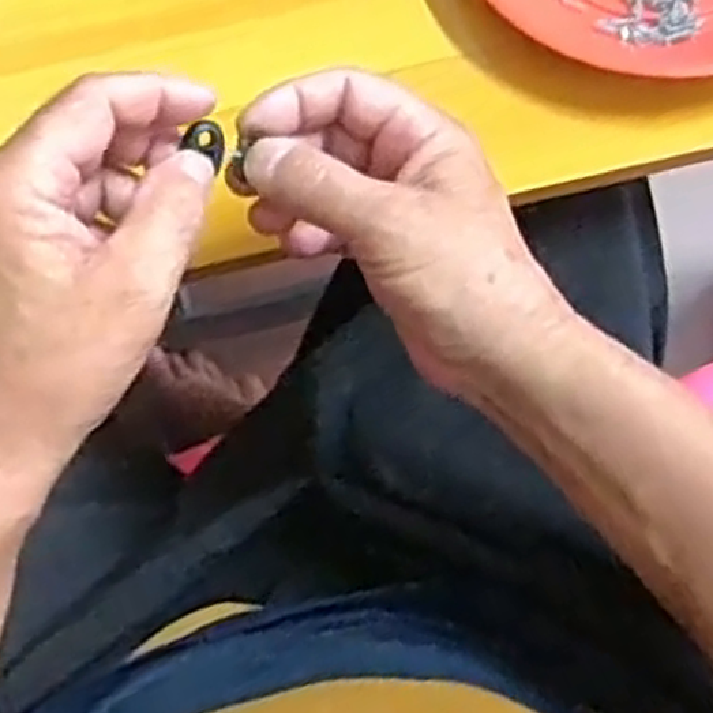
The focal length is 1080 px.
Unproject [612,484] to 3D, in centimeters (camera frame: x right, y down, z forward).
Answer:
(8.6, 4.1, 37.3)

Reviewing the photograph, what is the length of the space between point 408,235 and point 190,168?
7.8cm

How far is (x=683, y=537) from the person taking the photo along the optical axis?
369 millimetres

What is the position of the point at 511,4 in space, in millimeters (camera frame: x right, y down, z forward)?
(71, -160, 473)

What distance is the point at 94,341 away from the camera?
33.0 centimetres

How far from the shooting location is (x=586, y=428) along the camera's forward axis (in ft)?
1.205

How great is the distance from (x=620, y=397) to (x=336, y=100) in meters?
0.144

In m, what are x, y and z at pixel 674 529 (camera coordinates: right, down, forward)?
(0.105, 0.055, 0.369)

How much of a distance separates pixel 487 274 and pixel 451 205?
0.088 feet

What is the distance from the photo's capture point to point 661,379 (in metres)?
0.369

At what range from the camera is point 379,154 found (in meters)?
0.391

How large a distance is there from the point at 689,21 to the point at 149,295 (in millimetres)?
287

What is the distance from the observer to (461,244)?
1.171 ft

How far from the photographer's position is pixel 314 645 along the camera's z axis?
19.11 inches

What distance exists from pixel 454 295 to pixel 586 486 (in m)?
0.083

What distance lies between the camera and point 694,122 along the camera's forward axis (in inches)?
19.02

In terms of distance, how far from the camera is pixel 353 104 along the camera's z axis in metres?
0.388
